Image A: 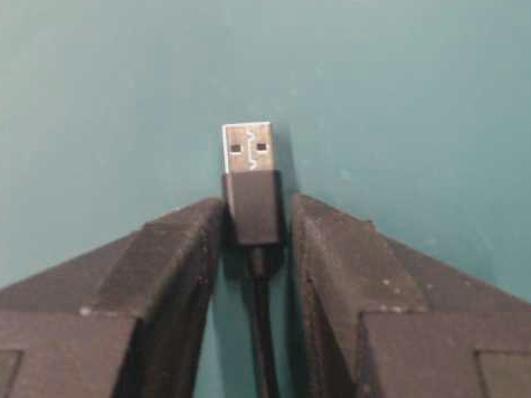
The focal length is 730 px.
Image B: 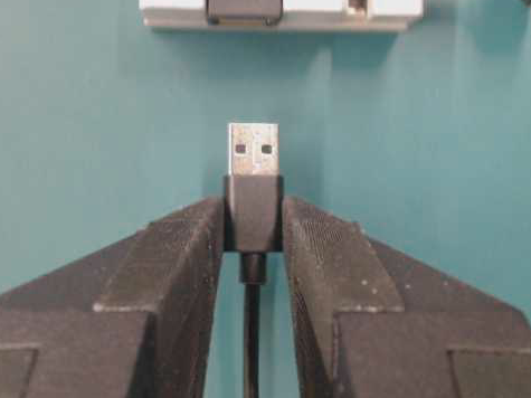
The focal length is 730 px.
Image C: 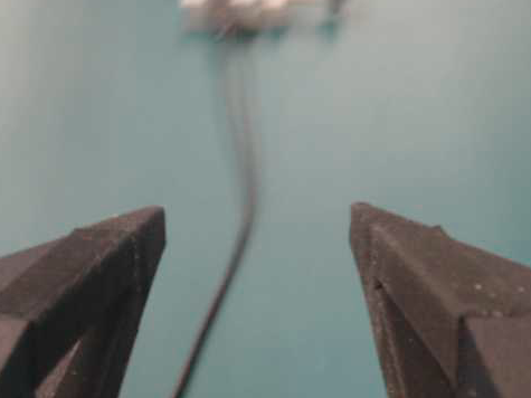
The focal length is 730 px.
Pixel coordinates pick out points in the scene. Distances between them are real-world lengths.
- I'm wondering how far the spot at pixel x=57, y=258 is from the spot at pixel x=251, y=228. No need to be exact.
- 268 millimeters
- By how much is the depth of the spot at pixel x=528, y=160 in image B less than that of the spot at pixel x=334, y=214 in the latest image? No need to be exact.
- 226 millimeters
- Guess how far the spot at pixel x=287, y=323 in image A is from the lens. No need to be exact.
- 165 millimeters
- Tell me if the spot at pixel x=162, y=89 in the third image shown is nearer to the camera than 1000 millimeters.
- yep
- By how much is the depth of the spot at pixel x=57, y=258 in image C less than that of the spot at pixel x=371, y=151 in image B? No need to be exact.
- 46 millimeters
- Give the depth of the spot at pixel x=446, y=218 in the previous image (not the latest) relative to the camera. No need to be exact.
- 148 millimeters
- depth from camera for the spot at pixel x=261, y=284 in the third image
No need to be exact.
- 346 millimeters
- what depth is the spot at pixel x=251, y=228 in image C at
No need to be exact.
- 368 millimeters
